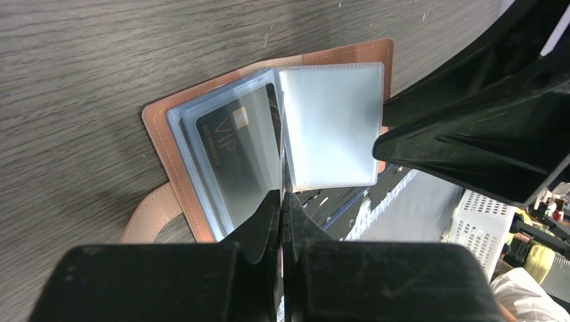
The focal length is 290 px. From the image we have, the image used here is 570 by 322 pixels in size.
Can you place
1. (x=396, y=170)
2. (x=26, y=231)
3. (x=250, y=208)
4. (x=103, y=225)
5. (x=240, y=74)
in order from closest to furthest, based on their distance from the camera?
1. (x=26, y=231)
2. (x=103, y=225)
3. (x=240, y=74)
4. (x=250, y=208)
5. (x=396, y=170)

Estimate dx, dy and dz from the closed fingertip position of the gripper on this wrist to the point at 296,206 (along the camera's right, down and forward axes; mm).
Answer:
(8, 0, -32)

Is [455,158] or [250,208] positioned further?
[250,208]

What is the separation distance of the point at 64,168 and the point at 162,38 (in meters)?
0.07

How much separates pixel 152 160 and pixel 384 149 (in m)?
0.12

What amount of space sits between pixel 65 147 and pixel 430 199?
59.2cm

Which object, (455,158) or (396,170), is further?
(396,170)

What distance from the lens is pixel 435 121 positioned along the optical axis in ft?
0.48

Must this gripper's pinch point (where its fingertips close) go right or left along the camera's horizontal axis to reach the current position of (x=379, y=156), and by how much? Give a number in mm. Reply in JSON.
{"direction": "right", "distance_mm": 58}

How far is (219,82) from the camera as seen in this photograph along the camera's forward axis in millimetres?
158

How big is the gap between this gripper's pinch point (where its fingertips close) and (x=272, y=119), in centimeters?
5.4

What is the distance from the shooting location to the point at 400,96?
7.18 inches

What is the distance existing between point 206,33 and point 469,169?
0.516 ft

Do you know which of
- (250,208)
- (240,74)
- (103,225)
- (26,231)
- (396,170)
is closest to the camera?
(26,231)

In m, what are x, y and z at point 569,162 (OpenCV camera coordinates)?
(0.124, 0.000, 0.125)

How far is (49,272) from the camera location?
0.13m

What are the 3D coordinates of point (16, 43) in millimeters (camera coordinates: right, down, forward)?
(-92, -41, 98)

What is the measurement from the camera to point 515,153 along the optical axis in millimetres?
140

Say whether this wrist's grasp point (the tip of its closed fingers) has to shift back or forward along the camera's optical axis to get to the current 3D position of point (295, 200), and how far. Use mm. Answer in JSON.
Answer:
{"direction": "back", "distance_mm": 22}

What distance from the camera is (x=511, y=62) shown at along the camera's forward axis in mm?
158

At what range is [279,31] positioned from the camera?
178 millimetres

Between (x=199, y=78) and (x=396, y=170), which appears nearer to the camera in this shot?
(x=199, y=78)

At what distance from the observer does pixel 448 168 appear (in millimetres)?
161

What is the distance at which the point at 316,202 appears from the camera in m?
0.27

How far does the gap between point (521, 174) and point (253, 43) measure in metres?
0.16

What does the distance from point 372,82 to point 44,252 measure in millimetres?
183

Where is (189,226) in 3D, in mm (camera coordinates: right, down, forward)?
(-57, 39, 173)
